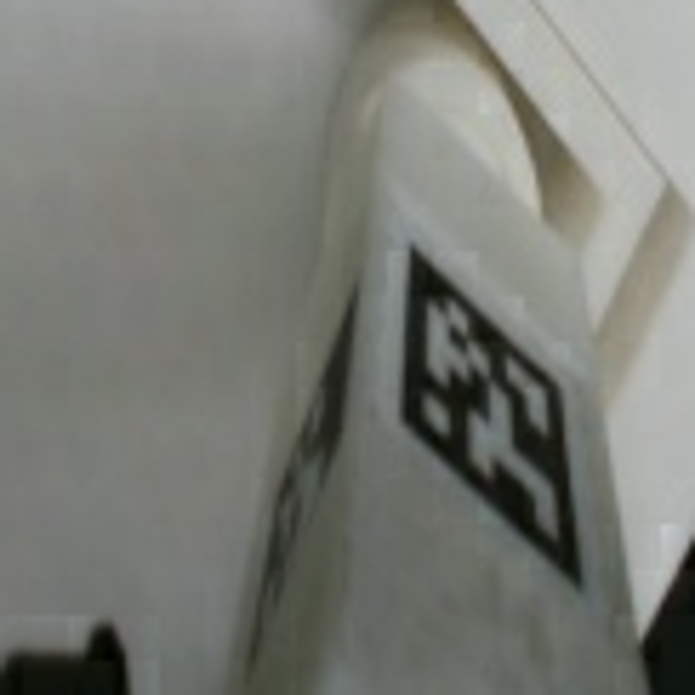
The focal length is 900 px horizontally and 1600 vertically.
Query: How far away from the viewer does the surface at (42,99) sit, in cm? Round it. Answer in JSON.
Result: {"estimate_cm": 15}
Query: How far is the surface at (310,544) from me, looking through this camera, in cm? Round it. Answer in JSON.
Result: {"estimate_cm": 8}
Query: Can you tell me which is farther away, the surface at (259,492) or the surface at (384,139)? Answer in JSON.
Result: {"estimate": "surface at (259,492)"}
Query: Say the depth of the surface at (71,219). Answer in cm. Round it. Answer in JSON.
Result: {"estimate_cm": 16}
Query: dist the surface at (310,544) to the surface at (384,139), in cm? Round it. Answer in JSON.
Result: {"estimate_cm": 4}
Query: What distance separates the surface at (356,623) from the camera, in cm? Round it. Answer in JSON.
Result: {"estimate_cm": 7}
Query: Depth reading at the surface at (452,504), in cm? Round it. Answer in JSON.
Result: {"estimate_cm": 8}
